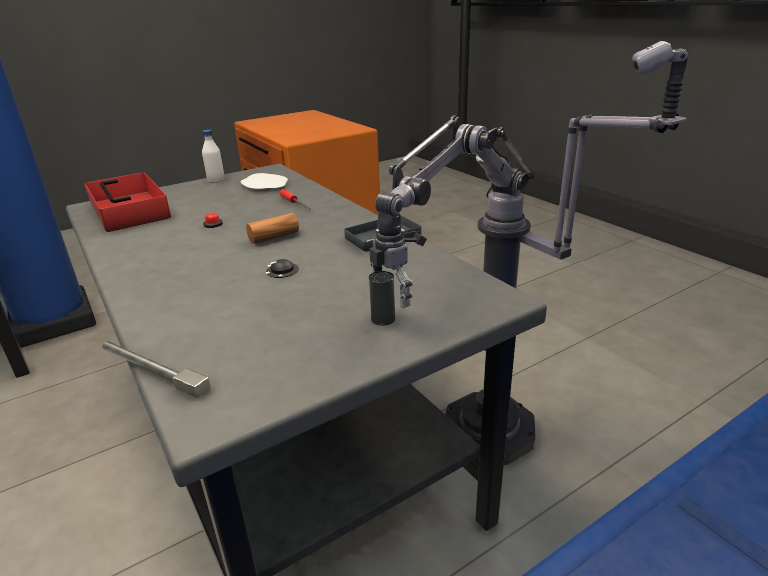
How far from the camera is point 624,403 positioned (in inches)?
91.35

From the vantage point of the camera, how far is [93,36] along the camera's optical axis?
3.95 meters

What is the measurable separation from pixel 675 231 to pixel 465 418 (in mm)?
2378

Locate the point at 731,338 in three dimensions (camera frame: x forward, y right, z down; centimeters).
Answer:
(270.7, 172.5, 25.1)

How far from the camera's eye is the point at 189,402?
1.11 meters

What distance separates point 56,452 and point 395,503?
4.919 feet

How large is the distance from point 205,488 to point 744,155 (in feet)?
11.99

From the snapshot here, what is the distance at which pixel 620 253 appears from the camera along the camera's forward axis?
3.59 m

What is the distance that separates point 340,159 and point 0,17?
256.2 cm

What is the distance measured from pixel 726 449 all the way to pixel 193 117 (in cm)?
434.8

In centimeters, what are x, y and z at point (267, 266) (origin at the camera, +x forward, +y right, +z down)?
(165.0, -35.2, -6.5)

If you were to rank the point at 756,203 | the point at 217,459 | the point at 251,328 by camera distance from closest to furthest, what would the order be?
1. the point at 217,459
2. the point at 251,328
3. the point at 756,203

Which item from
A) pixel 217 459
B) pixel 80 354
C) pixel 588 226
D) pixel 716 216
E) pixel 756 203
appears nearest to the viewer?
pixel 217 459

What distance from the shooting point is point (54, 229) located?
2.83 metres

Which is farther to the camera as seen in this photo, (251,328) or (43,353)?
(43,353)

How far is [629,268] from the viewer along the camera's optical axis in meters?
3.40

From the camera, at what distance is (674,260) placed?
3.48 m

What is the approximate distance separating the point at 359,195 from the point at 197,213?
144.5 cm

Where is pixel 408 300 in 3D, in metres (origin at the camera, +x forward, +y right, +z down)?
(1.261, 0.057, 0.029)

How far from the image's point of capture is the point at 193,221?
2.00 meters

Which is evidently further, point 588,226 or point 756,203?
point 588,226

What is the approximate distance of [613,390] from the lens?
7.863 feet

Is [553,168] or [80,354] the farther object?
[553,168]
